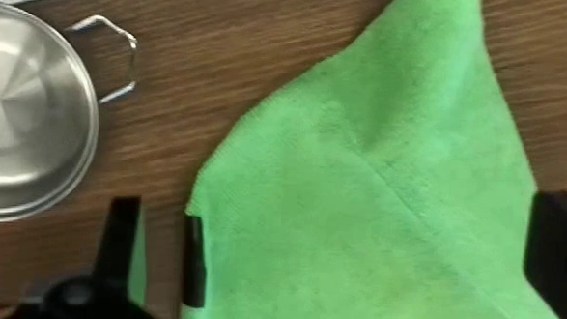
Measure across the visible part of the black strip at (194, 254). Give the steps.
Actual span: about 4.6 cm
Opposite edges: (194, 216), (194, 307)
Apparent span = 307 - 216 = 91 px
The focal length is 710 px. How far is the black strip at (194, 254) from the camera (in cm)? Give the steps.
Distance = focal length * actual span / apparent span = 710 * 4.6 / 91 = 35.9 cm
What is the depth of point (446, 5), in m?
0.300
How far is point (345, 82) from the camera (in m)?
0.327
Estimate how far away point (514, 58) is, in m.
0.345
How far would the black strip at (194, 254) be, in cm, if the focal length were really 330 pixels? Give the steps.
Distance = focal length * actual span / apparent span = 330 * 4.6 / 91 = 16.7 cm
